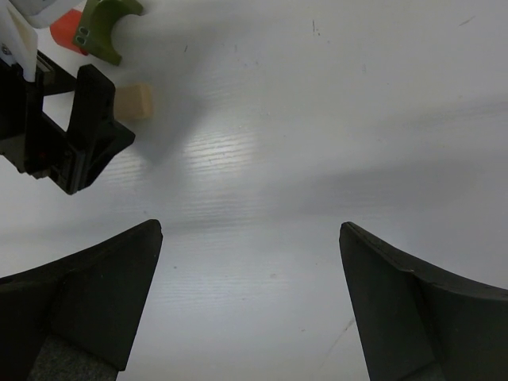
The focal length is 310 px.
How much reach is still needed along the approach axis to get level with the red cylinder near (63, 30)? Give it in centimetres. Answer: I'd say 20.7 cm.
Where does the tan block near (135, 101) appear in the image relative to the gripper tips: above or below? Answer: The tan block near (135, 101) appears above the gripper tips in the image.
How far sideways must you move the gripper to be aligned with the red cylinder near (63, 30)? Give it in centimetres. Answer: Something like 17.5 cm to the left.
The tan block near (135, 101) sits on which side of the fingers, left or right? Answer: Left, as far as I can tell.
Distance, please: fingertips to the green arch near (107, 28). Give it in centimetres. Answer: Looks like 25.3 cm.
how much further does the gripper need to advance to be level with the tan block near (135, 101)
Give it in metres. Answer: About 0.159 m.
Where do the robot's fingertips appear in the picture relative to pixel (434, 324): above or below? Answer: In the picture, the robot's fingertips are above pixel (434, 324).
